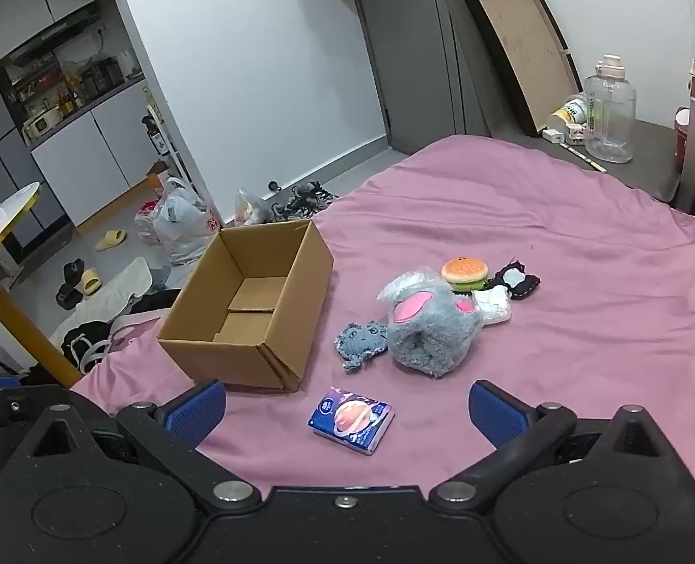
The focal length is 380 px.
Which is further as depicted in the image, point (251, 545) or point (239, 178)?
point (239, 178)

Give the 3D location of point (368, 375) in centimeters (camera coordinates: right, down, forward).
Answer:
(2.3, 9.9, 39.5)

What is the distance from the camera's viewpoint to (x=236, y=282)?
0.547 m

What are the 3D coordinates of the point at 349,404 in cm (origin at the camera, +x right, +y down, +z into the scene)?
(0.1, 11.7, 35.2)

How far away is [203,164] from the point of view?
4.345 ft

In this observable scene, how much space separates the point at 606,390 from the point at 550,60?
0.904 meters

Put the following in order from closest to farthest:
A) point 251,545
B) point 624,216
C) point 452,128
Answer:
point 251,545
point 624,216
point 452,128

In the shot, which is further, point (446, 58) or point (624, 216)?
point (446, 58)

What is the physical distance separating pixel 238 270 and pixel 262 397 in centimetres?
22.0

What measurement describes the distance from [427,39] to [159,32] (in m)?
0.966

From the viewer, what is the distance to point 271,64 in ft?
4.188

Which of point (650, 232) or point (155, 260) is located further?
point (155, 260)

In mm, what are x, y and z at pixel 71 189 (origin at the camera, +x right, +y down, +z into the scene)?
(-1763, -604, 1910)

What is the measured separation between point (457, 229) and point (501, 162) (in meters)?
0.210

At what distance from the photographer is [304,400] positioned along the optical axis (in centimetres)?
39.3

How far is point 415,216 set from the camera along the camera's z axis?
0.564 meters

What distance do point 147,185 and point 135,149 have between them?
0.263 m

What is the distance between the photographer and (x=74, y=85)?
1.820 metres

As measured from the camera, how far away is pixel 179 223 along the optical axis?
1.336 m

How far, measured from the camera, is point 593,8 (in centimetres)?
64.5

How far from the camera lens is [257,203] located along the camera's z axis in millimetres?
1369

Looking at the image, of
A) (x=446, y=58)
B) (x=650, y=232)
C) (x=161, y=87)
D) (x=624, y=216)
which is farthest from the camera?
(x=446, y=58)

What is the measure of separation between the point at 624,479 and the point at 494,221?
50.5 centimetres
